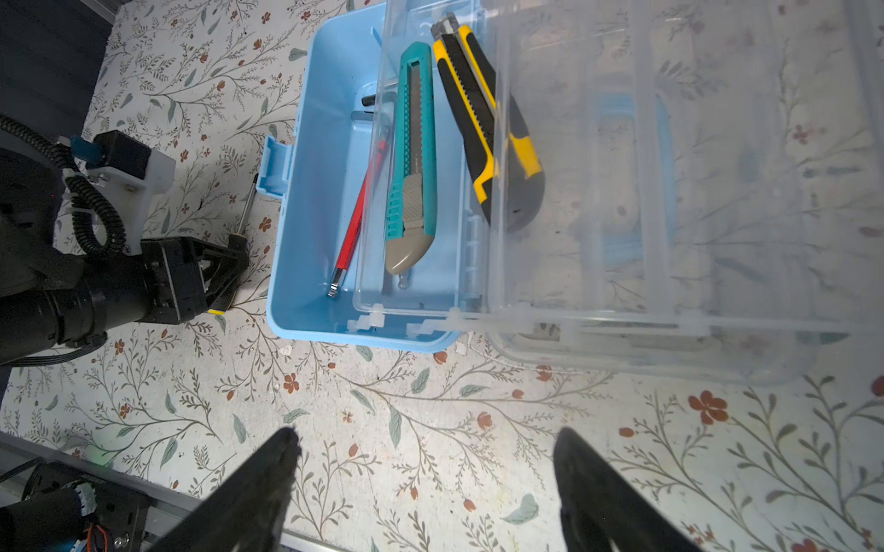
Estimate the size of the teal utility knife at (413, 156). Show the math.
Physical span ≈ 15.8 cm
Opposite edges: (408, 269), (420, 42)
Span in pixels = √((420 - 408)² + (269 - 42)²) = 227 px
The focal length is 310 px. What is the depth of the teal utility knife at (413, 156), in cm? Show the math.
Depth = focal length × physical span / span in pixels = 310 × 15.8 / 227 = 21.6 cm
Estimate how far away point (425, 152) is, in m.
0.20
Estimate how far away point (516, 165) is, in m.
0.17
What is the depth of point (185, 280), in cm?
26.8
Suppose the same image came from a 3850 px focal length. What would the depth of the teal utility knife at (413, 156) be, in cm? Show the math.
Depth = focal length × physical span / span in pixels = 3850 × 15.8 / 227 = 268.0 cm
